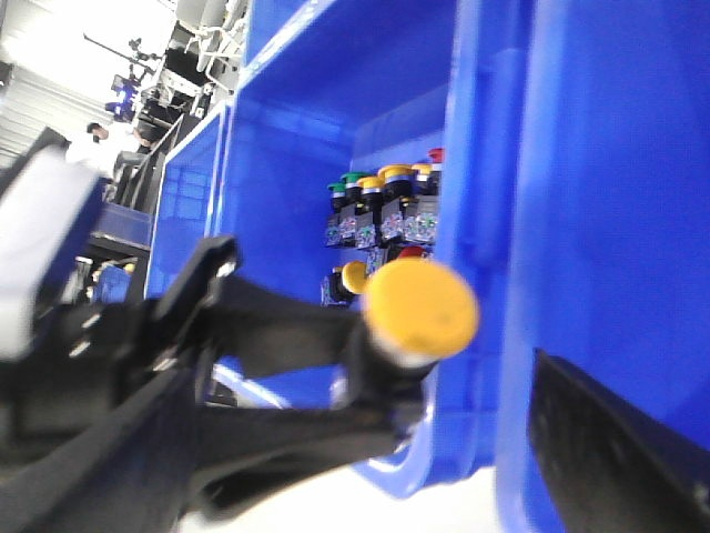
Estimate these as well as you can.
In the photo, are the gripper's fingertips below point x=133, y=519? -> No.
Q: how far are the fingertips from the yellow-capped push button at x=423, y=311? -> The separation between the fingertips and the yellow-capped push button at x=423, y=311 measures 0.059 metres.
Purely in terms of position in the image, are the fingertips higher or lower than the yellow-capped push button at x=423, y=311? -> In the image, the fingertips appear lower than the yellow-capped push button at x=423, y=311.
